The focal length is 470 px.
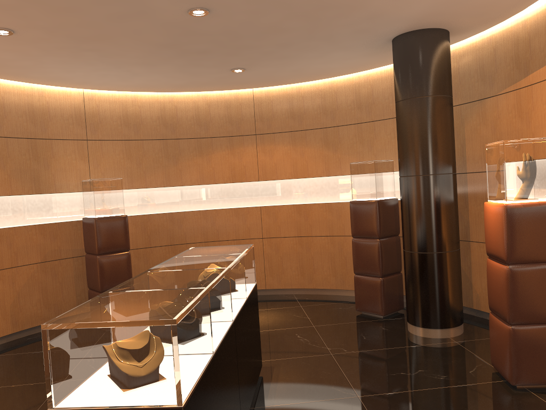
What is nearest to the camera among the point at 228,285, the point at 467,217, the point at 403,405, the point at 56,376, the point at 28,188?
the point at 56,376

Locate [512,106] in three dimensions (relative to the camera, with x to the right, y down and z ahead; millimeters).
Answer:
(2540, -1043, 5012)

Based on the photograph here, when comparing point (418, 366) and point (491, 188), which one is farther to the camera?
point (418, 366)

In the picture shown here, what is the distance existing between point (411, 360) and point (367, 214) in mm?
1994

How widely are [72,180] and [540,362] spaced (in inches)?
236

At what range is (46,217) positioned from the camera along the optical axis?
6.45 metres

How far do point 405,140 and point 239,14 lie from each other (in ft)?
7.33

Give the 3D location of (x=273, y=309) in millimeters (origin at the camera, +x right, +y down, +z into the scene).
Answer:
(11, 1495, 6746)

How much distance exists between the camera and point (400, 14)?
4499mm

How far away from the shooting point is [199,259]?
370 centimetres

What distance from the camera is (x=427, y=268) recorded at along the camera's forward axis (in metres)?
5.12

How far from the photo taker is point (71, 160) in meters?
6.71

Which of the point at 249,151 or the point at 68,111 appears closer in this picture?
the point at 68,111

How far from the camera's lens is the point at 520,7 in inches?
178

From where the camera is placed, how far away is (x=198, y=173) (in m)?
7.55

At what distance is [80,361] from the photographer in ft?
6.67

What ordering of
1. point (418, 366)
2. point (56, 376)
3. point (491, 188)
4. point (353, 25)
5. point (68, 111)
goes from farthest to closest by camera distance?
point (68, 111) → point (353, 25) → point (418, 366) → point (491, 188) → point (56, 376)

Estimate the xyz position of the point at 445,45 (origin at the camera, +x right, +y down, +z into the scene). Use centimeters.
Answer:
(184, -171, 505)

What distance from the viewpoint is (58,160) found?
6584 millimetres

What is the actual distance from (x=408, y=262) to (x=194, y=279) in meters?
3.15

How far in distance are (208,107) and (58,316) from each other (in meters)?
5.76

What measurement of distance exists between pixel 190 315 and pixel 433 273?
142 inches

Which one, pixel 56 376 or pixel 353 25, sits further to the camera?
pixel 353 25
